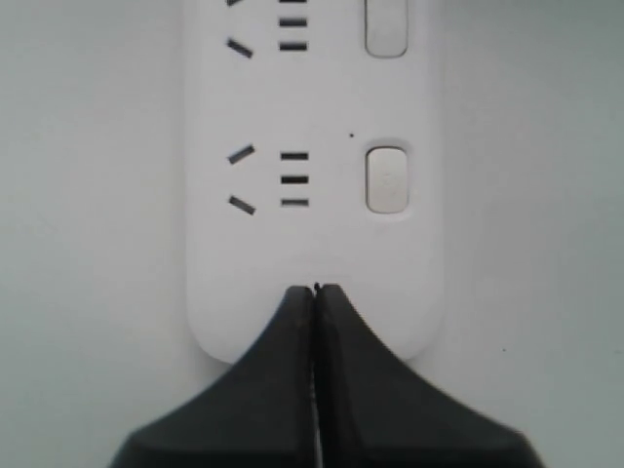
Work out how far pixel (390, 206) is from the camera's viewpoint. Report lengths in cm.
13.3
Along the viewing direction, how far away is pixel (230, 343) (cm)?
13.1
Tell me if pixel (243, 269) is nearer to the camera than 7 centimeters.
No.
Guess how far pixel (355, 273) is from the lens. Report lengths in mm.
132
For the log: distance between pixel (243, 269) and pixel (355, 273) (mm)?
31
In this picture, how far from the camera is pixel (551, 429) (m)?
0.154
